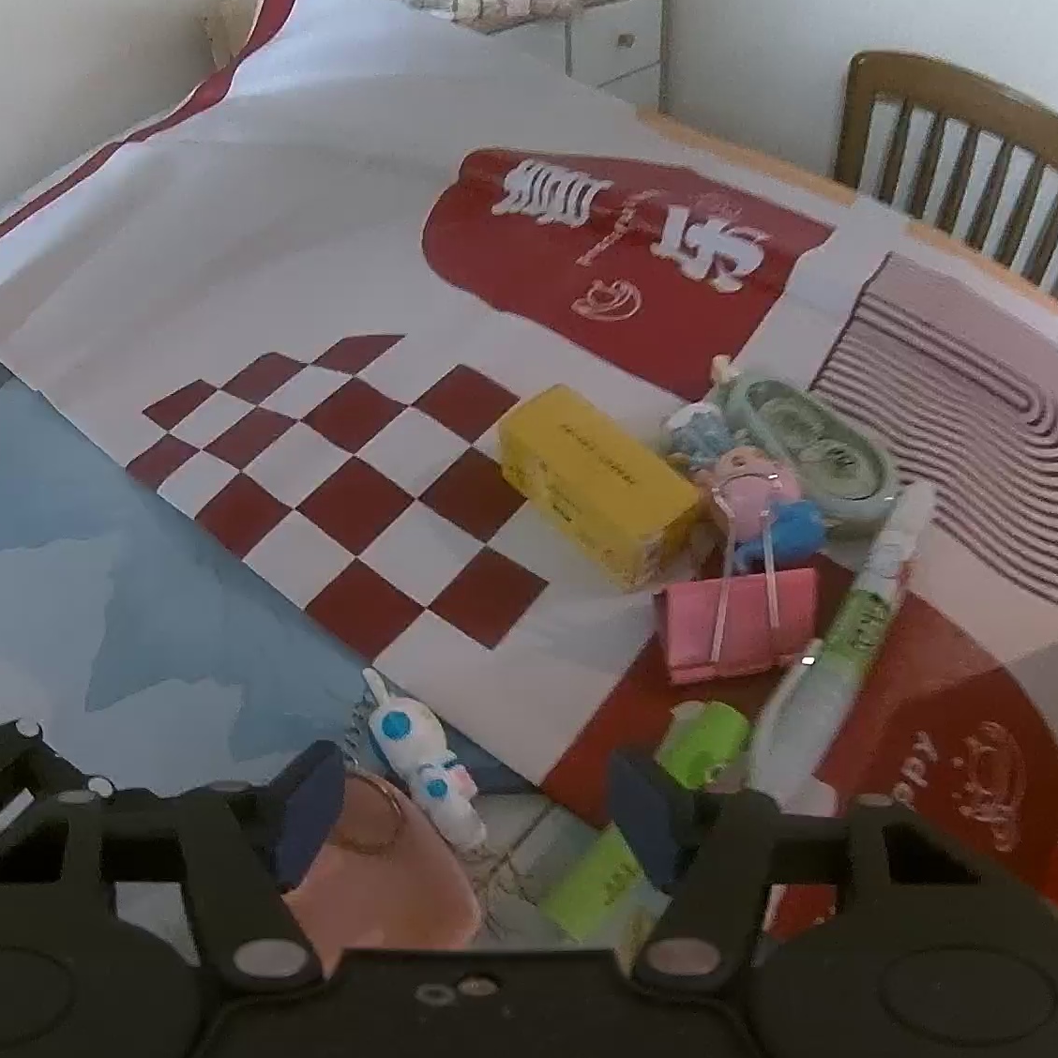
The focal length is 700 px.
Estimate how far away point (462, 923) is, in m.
0.166
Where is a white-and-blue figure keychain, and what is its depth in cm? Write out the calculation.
Pixel: (424, 765)
Edge pixels: (398, 777), (447, 742)
Size in pixels = sqrt((447 - 398)**2 + (777 - 742)**2) = 60 px
Real size ~ 1.7 cm
Distance = focal length * real size / size in pixels = 700 * 1.7 / 60 = 19.8 cm
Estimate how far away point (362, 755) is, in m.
0.213
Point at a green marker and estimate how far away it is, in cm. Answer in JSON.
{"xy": [599, 887], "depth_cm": 17.3}
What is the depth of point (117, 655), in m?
0.239
